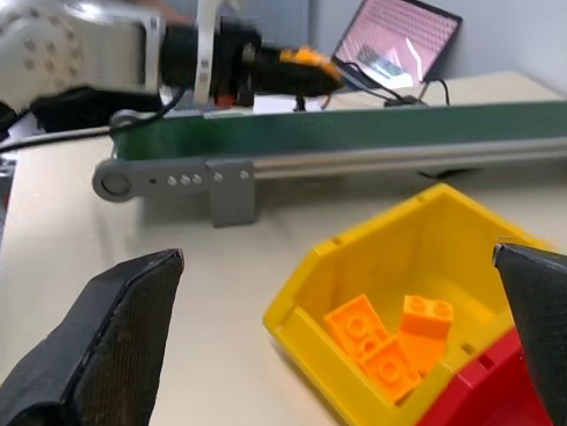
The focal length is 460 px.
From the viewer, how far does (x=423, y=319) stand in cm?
28.2

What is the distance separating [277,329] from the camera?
11.52 inches

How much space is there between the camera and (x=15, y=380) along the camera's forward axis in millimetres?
59

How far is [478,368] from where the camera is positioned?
0.711ft

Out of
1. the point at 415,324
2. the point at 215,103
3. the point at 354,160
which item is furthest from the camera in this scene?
the point at 354,160

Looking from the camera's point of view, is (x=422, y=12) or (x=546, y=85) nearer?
(x=546, y=85)

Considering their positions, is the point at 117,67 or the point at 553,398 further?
the point at 117,67

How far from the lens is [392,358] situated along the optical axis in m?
0.27

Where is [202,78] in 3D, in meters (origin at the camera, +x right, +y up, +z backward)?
(-0.058, 0.097, -0.331)

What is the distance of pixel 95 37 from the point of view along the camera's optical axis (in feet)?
1.02

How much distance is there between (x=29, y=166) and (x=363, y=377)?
0.45m

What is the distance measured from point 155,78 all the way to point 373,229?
0.621 feet

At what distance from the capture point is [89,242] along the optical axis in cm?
41.5

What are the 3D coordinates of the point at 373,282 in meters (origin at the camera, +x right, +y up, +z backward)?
(0.069, -0.053, -0.346)

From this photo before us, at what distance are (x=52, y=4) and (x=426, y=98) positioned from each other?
56.1 cm

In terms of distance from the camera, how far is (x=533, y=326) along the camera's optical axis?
0.09 m

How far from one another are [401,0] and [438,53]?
0.25 meters

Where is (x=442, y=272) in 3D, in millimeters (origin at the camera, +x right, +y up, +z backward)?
(130, -48, -370)

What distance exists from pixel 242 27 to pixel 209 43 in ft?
0.11

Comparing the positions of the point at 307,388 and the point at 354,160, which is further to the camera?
the point at 354,160

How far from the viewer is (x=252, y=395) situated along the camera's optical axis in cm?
29.4

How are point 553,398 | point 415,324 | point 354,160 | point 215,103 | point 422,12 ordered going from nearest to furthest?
point 553,398 < point 415,324 < point 215,103 < point 354,160 < point 422,12
